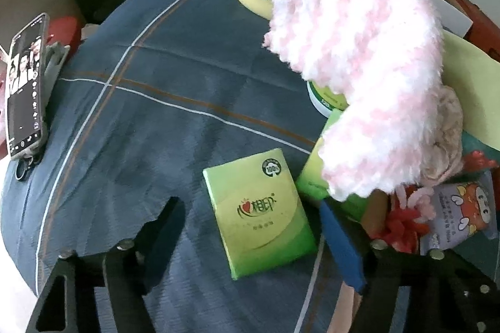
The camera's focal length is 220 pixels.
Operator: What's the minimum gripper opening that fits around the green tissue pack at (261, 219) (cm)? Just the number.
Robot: 4.4
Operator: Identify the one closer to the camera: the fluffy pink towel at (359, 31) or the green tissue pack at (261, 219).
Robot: fluffy pink towel
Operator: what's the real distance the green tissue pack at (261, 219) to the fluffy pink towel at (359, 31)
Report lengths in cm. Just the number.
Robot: 10.4
